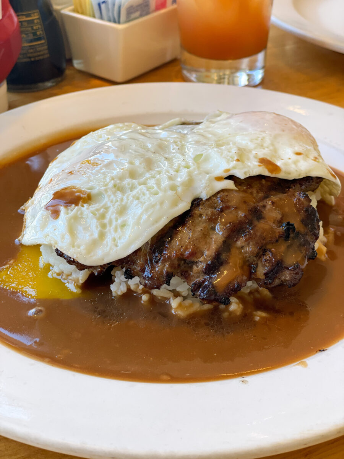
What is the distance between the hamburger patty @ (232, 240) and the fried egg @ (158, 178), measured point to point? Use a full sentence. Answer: Taking depth into account, the hamburger patty @ (232, 240) and the fried egg @ (158, 178) are 0.045 meters apart.
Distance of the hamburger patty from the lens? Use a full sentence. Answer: The camera's distance to the hamburger patty comes out to 0.283 meters.
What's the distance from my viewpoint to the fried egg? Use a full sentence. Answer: The fried egg has a depth from the camera of 0.296 meters.
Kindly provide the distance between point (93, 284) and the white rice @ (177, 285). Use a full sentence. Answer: A string stretched from point (93, 284) to the white rice @ (177, 285) would measure 0.041 meters.
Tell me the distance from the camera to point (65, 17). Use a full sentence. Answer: The depth of point (65, 17) is 0.459 meters.
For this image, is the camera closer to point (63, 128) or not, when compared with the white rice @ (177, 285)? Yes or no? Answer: No.
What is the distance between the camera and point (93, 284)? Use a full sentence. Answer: Relative to the camera, point (93, 284) sits at a depth of 0.312 meters.
